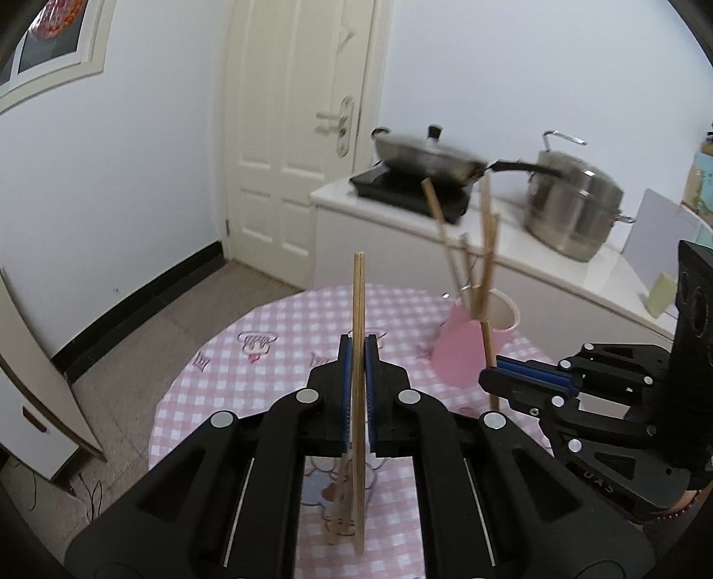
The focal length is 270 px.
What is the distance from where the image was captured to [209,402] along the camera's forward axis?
252 mm

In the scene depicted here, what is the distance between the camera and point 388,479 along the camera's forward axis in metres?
0.213

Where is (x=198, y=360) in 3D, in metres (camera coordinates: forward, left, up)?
(0.295, 0.203, -0.109)

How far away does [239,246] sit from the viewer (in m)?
1.603

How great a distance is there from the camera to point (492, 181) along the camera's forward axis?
856 mm

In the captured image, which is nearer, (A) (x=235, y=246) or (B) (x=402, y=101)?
(B) (x=402, y=101)

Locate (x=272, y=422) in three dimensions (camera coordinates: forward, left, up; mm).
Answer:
(65, 24, -40)

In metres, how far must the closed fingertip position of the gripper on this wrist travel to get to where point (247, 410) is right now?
0.208

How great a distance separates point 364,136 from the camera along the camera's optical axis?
961 mm

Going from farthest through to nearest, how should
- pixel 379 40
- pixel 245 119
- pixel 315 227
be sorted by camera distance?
1. pixel 245 119
2. pixel 379 40
3. pixel 315 227

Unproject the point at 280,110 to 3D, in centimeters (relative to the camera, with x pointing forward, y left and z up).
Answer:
(104.8, 35.2, 73.9)

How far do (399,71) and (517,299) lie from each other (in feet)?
2.787

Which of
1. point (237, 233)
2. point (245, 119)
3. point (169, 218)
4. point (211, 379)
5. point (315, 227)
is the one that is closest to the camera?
point (211, 379)

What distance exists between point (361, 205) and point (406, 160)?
0.155 metres

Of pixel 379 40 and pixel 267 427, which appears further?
pixel 379 40

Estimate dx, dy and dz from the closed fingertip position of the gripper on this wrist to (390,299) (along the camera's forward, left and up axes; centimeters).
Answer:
(31.6, -5.2, -0.4)

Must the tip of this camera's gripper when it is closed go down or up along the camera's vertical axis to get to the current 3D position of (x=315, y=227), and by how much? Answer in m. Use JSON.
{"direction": "up", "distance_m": 0.149}

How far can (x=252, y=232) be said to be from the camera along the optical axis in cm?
149.1

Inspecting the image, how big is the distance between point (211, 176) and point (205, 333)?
90.3 cm

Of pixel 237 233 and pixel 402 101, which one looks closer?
pixel 402 101

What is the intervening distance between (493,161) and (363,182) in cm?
53.3

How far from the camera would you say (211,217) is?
1510mm

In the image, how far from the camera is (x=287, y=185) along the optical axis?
4.053ft

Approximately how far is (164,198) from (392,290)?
1.355 m

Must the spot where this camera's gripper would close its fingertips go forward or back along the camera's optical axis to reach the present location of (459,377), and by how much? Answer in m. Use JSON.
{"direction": "forward", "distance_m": 0.173}

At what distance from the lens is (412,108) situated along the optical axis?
0.844m

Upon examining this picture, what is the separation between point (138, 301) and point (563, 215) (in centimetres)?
184.5
